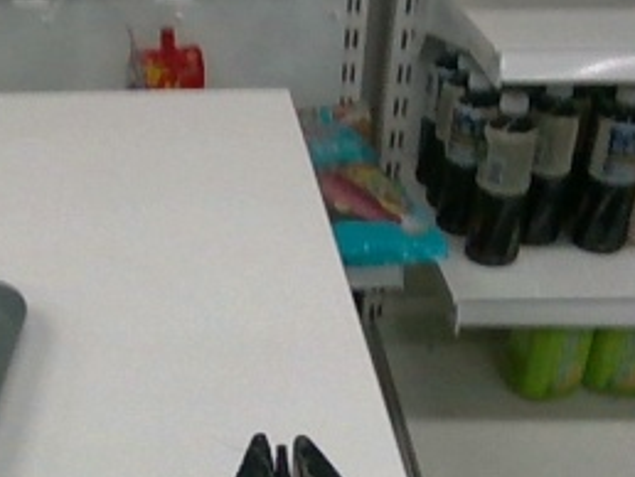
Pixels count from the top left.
(1) I'm wondering how far the spot at x=372, y=18 is from the spot at x=92, y=323. I need it in meters. A rough figure will do.
Solution: 0.9 m
(2) The spot at x=380, y=99 or the spot at x=628, y=156, farther from camera?
Solution: the spot at x=380, y=99
(3) Guess how far the spot at x=372, y=18 is from the lens. I need it in meters. A rough figure will do.
Solution: 1.3 m
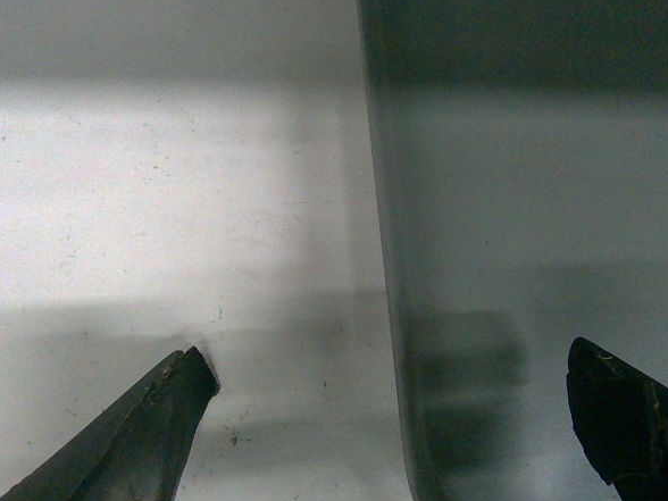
(4) The spot at x=322, y=177 or the spot at x=105, y=439, farther from camera?
Solution: the spot at x=322, y=177
(5) Guess how far the spot at x=49, y=449 is from the lens. I need it in meters. A rough figure will do.
Solution: 0.1 m
